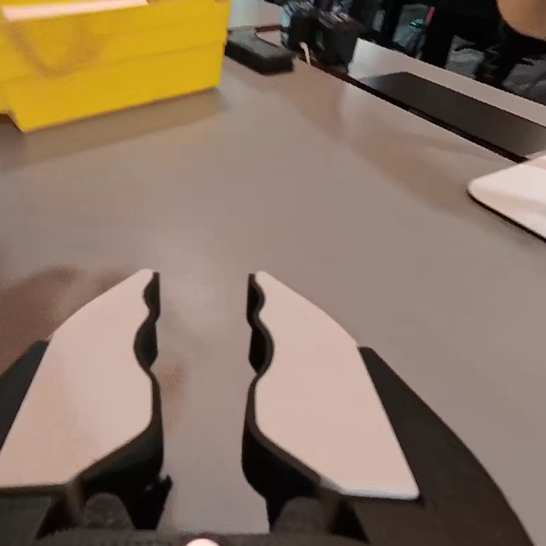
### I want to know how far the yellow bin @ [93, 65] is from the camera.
40 cm.

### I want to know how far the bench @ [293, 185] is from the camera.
37 cm.

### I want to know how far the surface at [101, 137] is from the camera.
40 cm.

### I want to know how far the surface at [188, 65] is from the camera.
48 cm.

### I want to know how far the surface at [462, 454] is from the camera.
8 cm.

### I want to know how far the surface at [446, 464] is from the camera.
7 cm.

